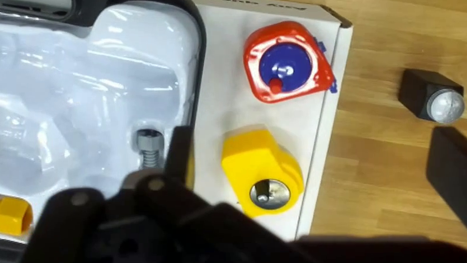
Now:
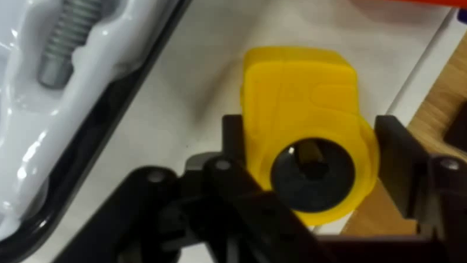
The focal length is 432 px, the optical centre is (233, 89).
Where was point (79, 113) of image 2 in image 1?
hidden
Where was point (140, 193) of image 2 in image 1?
on the gripper
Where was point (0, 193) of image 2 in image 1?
hidden
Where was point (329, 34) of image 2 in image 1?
[269, 111]
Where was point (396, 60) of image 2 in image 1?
[309, 110]
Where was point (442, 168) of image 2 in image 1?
on the gripper
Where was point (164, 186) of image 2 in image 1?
on the gripper
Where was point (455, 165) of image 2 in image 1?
on the gripper
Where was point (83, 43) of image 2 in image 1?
hidden
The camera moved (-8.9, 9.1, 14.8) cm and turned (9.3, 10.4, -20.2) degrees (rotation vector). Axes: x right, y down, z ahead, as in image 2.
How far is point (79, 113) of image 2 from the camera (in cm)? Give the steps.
Same point in image 1: hidden, so can't triangulate
Estimated depth ≈ 12.5 cm
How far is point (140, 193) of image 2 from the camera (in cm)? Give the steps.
Same point in image 1: it moves with the camera, so can't triangulate
Estimated depth ≈ 10.9 cm
